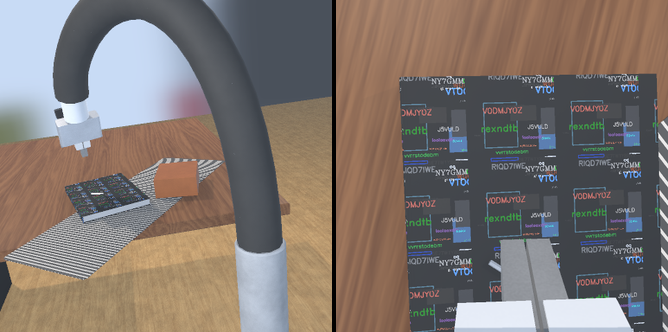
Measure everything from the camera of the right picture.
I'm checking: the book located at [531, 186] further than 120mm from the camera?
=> yes
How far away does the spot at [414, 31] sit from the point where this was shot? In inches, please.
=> 8.3in
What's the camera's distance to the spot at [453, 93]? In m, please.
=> 0.198m
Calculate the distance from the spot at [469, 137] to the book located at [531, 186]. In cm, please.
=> 5.2cm
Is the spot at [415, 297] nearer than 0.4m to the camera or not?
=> yes
